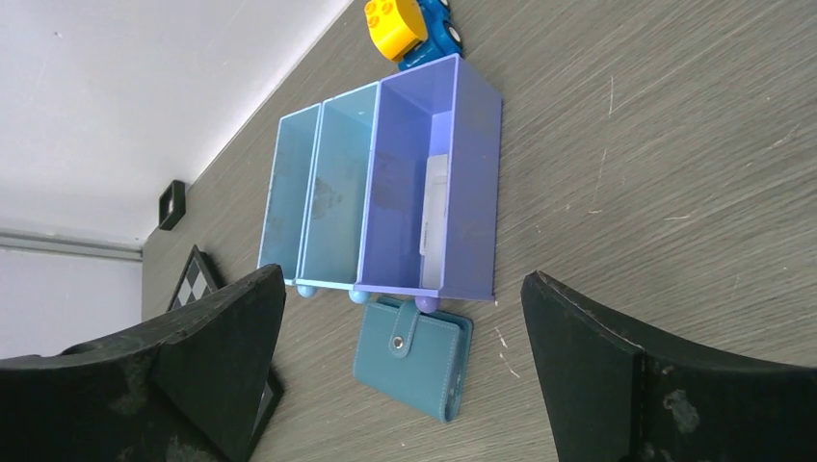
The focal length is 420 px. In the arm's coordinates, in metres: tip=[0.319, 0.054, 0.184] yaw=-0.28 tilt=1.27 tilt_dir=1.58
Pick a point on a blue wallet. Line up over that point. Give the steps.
Blue wallet: at (412, 344)
Spot straight below the gripper: (582, 311)
Offset right in the picture ~ -0.128 m
Offset up in the picture ~ -0.019 m
Picture right, in the arm's axes = (cos(yaw), sin(yaw)) = (cos(-0.28), sin(-0.28)) = (0.961, -0.276)
Picture up, in the arm's axes = (-sin(yaw), cos(yaw)) = (0.276, 0.961)
Move = offset right * picture right + offset up * picture up = -0.128 * (0.961, -0.276) + (-0.019) * (0.276, 0.961) = (-0.128, 0.017) m
Target = tip + move = (0.319, 0.054) + (-0.128, 0.017) = (0.191, 0.071) m
Length of the move = sqrt((-0.128)**2 + 0.017**2) = 0.129 m
Lined up already (within 0.02 m)? 0.129 >= 0.02, so no
